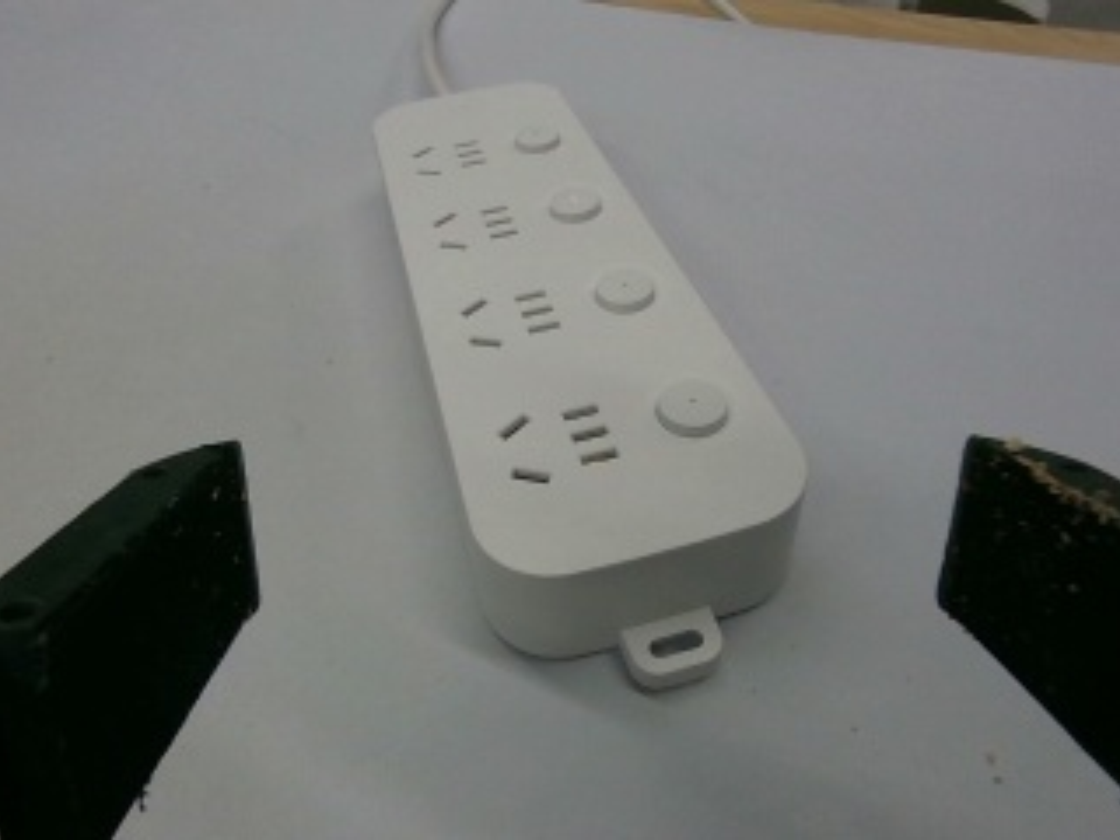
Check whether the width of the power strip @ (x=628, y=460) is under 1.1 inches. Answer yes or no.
no
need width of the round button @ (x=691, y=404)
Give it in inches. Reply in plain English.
The estimated width of the round button @ (x=691, y=404) is 0.6 inches.
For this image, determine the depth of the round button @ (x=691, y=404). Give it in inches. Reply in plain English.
The distance between the lens and the round button @ (x=691, y=404) is 6.2 inches.
